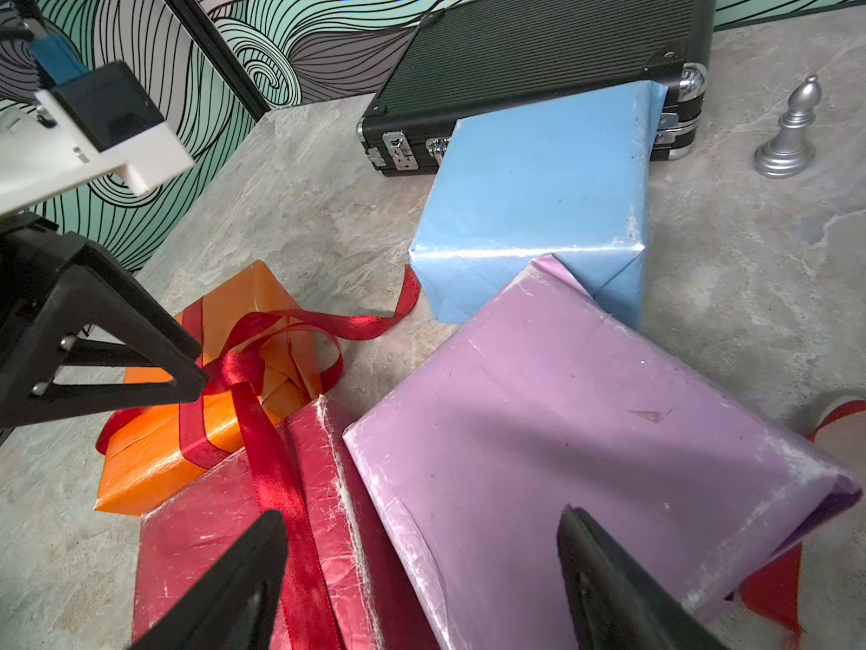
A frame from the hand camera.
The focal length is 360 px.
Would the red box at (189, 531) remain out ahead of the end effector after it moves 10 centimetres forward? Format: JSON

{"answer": false}

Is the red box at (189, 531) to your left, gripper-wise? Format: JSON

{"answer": true}

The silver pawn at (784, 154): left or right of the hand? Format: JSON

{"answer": "right"}

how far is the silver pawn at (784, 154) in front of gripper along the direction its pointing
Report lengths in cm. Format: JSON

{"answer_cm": 20.6}

